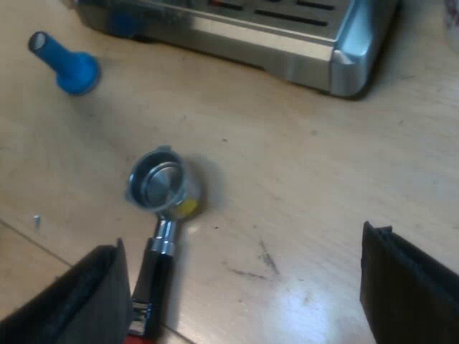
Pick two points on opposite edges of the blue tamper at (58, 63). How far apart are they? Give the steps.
Physical span: about 7.5 cm
Endpoints: (29, 49), (97, 83)
Span in the image = sqrt((97 - 29)^2 + (83 - 49)^2) = 76 px
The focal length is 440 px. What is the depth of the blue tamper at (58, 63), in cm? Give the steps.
Distance = focal length * physical span / span in the image = 440 * 7.5 / 76 = 43.4 cm
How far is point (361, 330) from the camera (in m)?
0.330
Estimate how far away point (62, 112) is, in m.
0.492
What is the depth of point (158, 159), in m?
0.395
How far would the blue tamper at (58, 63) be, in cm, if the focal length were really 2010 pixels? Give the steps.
Distance = focal length * physical span / span in the image = 2010 * 7.5 / 76 = 198.4 cm
